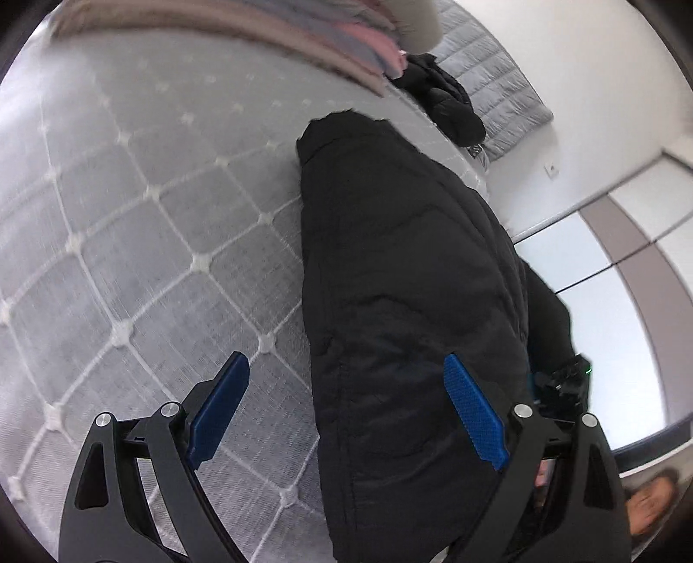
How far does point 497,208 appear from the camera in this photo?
1.714 m

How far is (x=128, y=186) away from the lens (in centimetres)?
15.9

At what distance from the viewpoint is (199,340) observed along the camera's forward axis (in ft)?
0.544

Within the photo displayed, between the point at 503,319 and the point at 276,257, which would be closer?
the point at 503,319

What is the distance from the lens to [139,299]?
145mm

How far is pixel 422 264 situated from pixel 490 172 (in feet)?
6.102

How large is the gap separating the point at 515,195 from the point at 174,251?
2059mm

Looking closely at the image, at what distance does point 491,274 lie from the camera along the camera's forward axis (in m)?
0.187

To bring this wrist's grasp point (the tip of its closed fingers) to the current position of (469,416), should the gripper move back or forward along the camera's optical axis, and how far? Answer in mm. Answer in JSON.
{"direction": "back", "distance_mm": 47}

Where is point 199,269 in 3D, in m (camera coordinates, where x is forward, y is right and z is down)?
(0.184, -0.112, -0.010)

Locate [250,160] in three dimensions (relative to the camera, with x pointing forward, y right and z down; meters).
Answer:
(0.256, -0.103, -0.133)

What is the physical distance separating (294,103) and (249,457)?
1.506 ft

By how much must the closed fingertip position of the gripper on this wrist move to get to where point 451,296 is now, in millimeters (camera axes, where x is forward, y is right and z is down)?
(41, 73, -25)

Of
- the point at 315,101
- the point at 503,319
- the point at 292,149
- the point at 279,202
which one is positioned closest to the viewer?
the point at 503,319

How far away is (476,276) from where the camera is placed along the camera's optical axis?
180 millimetres

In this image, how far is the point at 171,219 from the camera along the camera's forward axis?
181mm

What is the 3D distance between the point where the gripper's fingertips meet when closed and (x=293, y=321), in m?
0.100

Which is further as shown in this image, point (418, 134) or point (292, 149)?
point (418, 134)

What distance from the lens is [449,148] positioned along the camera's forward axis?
887 millimetres

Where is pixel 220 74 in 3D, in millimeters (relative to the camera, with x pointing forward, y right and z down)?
(274, -185, -307)

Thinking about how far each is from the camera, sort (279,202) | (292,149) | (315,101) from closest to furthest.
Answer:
(279,202) → (292,149) → (315,101)

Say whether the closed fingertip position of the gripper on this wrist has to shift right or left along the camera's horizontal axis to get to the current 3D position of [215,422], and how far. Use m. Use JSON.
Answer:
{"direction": "left", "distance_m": 0.044}

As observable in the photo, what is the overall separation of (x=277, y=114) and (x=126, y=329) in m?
0.331

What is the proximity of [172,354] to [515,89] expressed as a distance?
6.337 ft

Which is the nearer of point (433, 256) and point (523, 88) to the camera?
point (433, 256)

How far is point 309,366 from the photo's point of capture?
0.700 feet

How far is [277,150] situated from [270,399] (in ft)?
0.889
